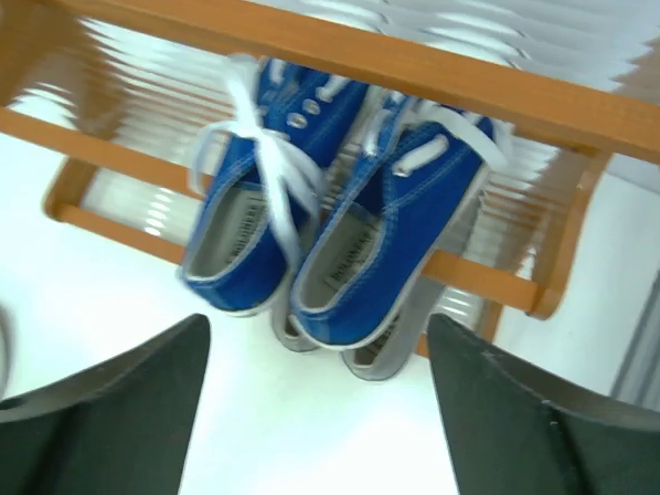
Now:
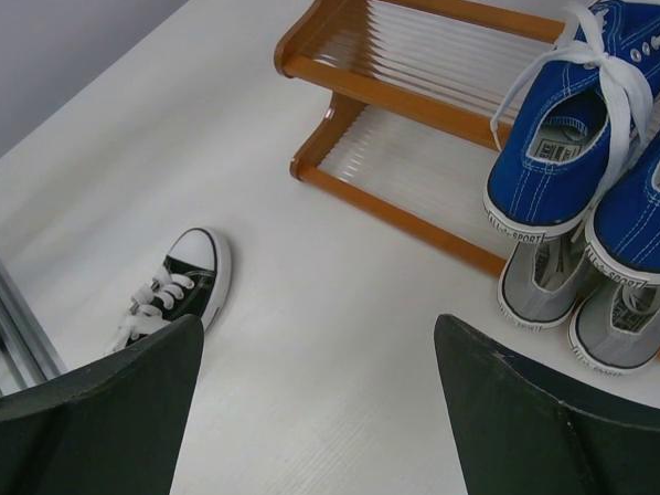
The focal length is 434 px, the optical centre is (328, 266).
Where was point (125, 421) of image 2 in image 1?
on the gripper
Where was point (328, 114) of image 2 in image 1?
hidden
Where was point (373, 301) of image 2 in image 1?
hidden
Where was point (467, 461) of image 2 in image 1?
on the gripper
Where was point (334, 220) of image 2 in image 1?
[111, 261]
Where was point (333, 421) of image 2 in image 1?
hidden
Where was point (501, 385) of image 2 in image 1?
on the gripper
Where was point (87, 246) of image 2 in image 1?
out of view
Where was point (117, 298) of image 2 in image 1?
out of view
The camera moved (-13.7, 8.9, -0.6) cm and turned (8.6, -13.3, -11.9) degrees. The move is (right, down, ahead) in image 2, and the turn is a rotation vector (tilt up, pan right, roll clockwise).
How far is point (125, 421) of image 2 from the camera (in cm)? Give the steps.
Match in image 1: it moves with the camera, so can't triangulate
Depth ≈ 9.2 cm
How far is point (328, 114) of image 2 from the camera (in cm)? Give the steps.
Match in image 1: hidden, so can't triangulate
Depth ≈ 54.8 cm
